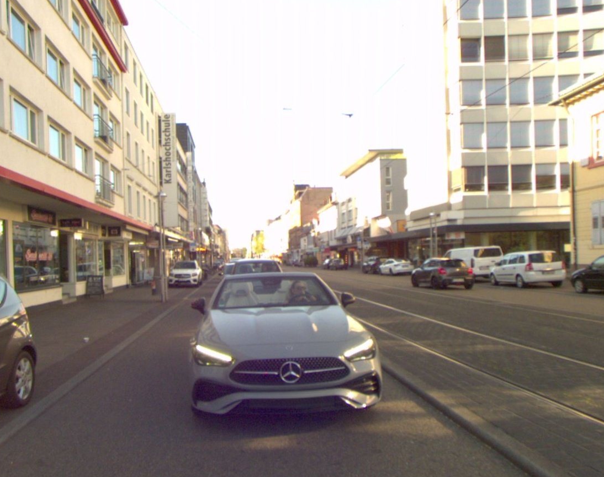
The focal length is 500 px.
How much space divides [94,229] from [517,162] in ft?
102

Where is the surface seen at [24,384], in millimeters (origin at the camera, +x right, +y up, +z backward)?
(-3078, -1604, -5170)

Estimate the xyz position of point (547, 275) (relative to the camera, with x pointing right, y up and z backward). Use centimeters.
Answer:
(1019, -162, -2240)

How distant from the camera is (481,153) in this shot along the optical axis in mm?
39222

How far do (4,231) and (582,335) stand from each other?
14.1 meters

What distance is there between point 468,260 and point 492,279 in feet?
7.55

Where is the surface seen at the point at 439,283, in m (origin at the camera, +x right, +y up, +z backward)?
(5.94, -2.04, -23.14)

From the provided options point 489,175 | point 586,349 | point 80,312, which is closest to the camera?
point 586,349

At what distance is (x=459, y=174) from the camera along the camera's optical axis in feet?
131

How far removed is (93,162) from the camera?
2240 cm

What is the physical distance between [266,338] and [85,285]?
17.9 m

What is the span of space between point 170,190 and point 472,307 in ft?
109

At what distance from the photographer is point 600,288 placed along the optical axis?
18.8 metres

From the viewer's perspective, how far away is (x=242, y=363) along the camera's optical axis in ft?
14.2

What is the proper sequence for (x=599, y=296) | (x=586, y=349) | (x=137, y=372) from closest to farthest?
1. (x=137, y=372)
2. (x=586, y=349)
3. (x=599, y=296)

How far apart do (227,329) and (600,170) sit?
79.7 ft

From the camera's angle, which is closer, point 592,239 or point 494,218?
point 592,239

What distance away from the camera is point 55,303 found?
16733 millimetres

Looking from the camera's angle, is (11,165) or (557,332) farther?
(11,165)

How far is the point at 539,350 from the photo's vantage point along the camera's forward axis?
8.38 meters

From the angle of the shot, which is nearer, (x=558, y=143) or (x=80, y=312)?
(x=80, y=312)

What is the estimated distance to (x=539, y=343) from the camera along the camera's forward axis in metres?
9.05

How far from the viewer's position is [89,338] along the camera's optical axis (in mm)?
10664
